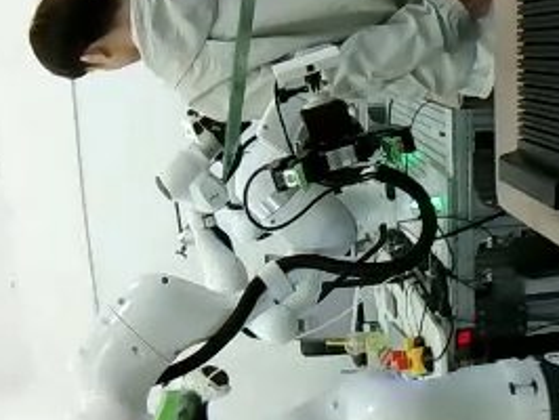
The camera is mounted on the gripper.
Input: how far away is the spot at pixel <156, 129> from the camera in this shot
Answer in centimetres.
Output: Maybe 503.6 cm.
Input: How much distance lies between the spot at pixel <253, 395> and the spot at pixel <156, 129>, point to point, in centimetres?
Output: I get 185.8 cm.
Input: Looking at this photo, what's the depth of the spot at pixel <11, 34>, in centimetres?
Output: The camera is 477.3 cm from the spot at pixel <11, 34>.
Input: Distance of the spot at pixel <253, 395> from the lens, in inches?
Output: Approximately 184.5 in.
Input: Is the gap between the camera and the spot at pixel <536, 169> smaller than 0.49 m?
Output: No
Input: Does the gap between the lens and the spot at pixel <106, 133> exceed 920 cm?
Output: No
